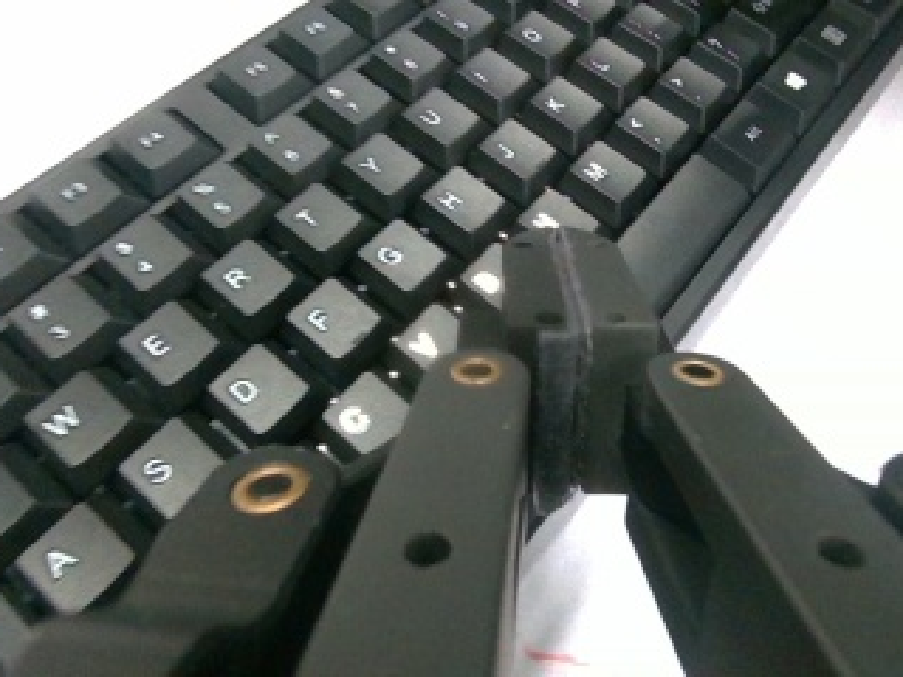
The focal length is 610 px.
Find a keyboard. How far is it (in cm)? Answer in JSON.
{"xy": [196, 303], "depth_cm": 12.1}
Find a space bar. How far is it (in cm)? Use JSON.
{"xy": [678, 229], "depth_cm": 13.6}
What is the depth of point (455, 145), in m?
0.14
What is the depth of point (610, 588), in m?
0.12
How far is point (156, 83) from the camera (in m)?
0.17
